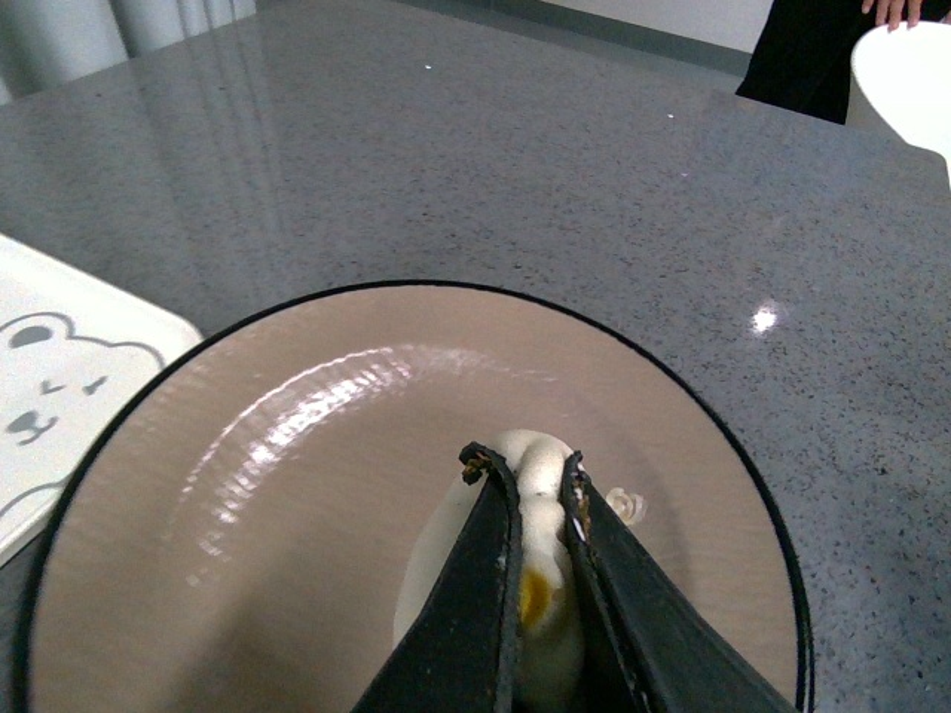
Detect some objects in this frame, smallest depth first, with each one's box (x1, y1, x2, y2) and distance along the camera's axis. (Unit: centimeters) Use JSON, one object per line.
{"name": "beige plate", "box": [27, 284, 810, 713], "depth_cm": 19.4}
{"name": "white bear tray", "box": [0, 235, 201, 564], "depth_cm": 27.4}

